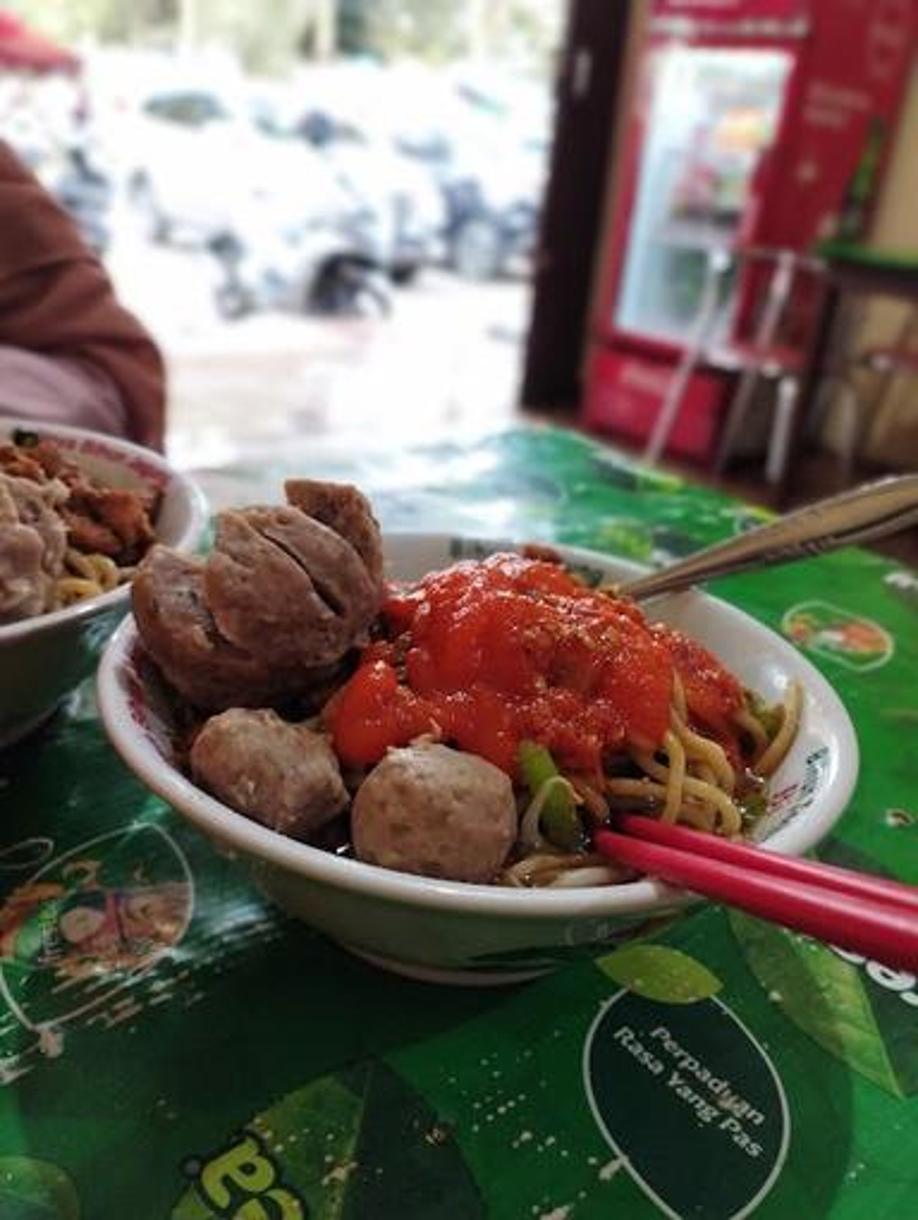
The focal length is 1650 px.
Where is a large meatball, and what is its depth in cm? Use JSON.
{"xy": [206, 644], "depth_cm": 37.1}
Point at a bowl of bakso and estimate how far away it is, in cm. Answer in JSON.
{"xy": [457, 730], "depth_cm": 37.7}
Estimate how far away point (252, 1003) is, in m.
0.371
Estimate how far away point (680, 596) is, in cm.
47.6
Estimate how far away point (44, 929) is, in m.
0.390
